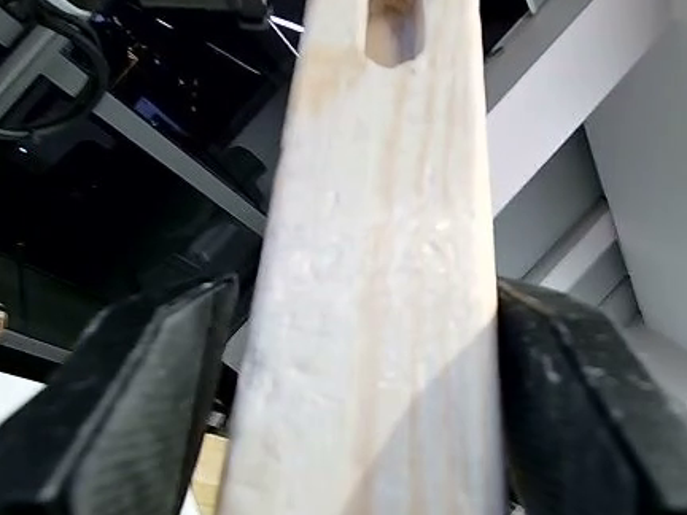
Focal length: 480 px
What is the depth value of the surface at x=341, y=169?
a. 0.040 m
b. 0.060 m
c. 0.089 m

c.

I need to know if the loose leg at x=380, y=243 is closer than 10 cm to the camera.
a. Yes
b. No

a.

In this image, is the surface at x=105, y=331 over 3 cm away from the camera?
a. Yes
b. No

a.

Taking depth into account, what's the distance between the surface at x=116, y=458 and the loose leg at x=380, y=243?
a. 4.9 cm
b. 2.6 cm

a.

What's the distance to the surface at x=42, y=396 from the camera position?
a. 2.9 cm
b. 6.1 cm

b.

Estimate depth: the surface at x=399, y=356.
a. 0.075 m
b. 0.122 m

a.

